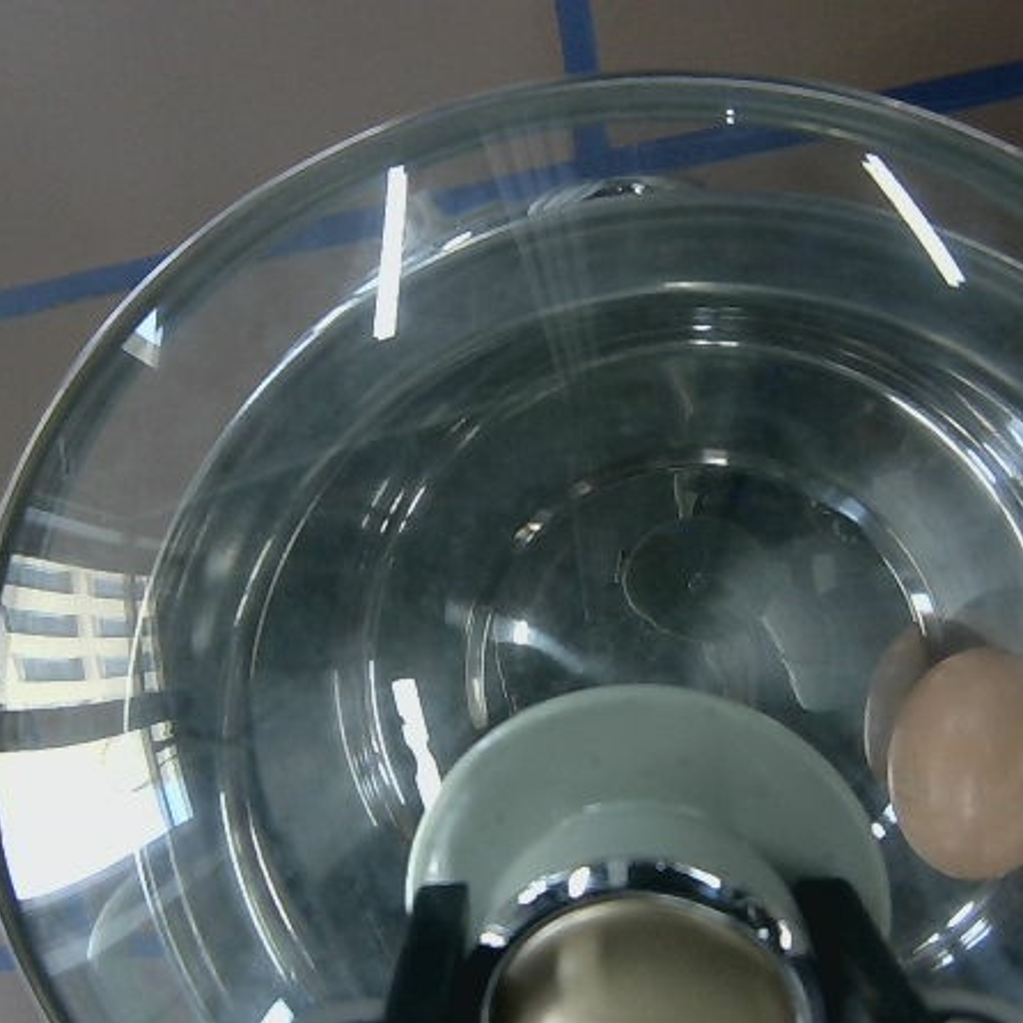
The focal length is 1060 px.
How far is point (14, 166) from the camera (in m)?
0.358
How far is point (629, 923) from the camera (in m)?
0.136
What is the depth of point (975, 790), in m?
0.252
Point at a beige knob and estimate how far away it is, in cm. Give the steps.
Position in the image: (645, 998)
Endpoints: (494, 998), (790, 998)
Size in the image = 790 - 494 = 296 px
Real size: about 3.7 cm
Depth = focal length * real size / size in the image = 1060 * 3.7 / 296 = 13.2 cm
